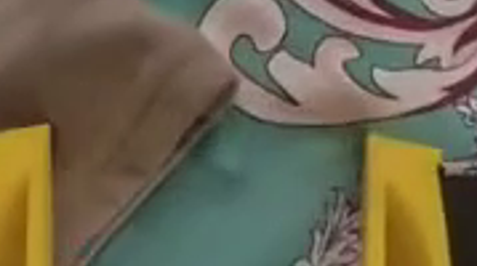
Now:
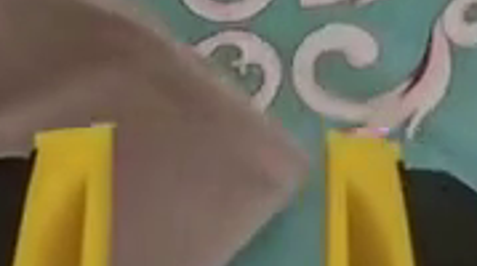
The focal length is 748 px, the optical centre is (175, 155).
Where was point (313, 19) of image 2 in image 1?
out of view
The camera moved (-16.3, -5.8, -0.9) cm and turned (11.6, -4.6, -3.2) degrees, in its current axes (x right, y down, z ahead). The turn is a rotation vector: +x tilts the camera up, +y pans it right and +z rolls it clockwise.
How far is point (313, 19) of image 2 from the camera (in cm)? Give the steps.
Same point in image 1: out of view, so can't triangulate
Depth ~ 26.1 cm
